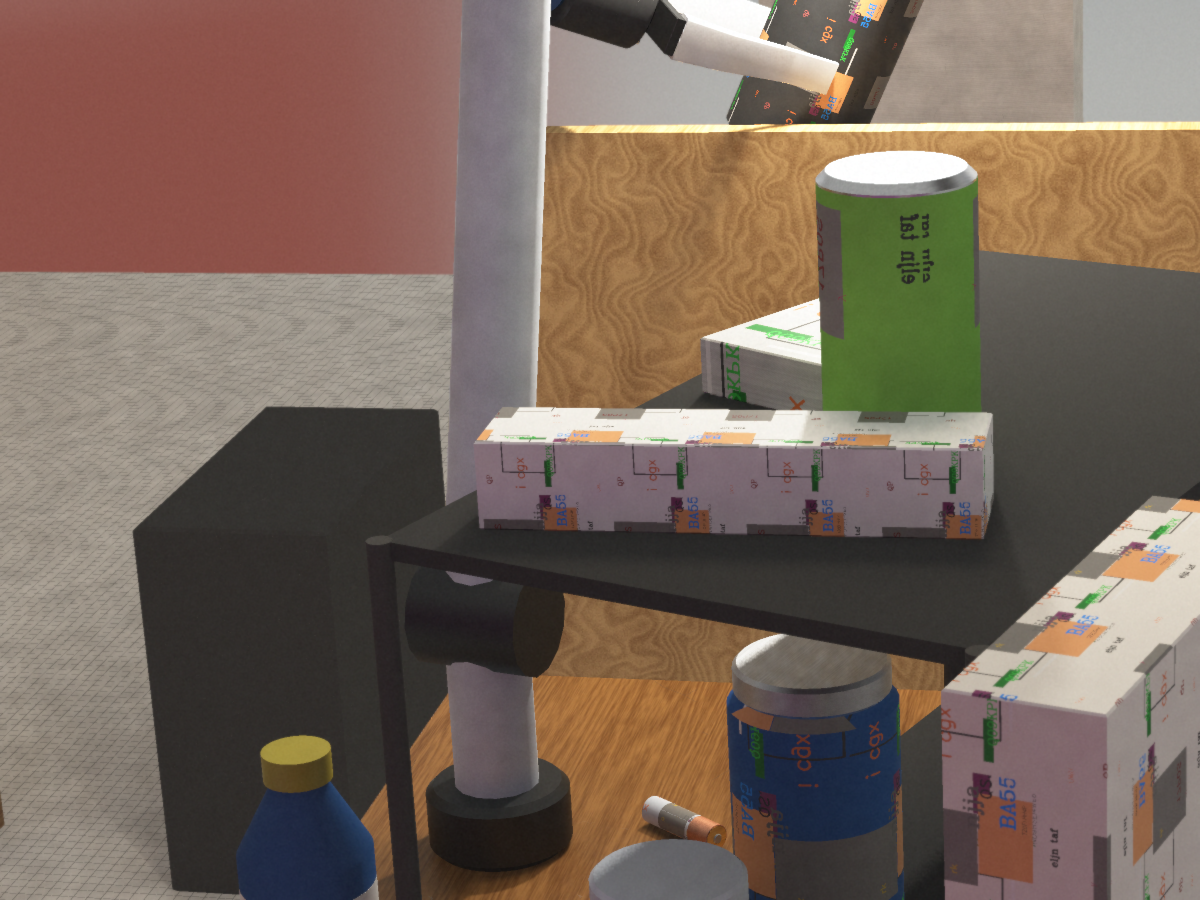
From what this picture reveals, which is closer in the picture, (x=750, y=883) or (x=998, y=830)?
(x=998, y=830)

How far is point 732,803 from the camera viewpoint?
53.40 inches

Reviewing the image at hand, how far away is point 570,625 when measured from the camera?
1.854 metres

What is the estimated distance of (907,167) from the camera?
119.2 cm

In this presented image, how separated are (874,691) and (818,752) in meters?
0.038

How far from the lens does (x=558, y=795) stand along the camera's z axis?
1472 millimetres

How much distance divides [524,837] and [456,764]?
0.052 metres

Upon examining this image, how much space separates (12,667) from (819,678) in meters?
2.981

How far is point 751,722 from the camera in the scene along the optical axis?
1.324m

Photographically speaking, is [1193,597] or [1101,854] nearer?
[1101,854]

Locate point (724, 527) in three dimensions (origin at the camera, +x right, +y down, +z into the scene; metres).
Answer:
(0.049, 0.030, 1.144)

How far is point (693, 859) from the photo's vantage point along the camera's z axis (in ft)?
4.071

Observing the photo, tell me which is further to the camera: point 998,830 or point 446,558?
point 446,558

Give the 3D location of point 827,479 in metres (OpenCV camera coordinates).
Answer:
(0.088, 0.011, 1.129)

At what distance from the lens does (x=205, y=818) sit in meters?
3.399

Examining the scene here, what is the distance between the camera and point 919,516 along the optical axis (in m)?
1.126

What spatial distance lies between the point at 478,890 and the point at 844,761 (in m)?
0.230
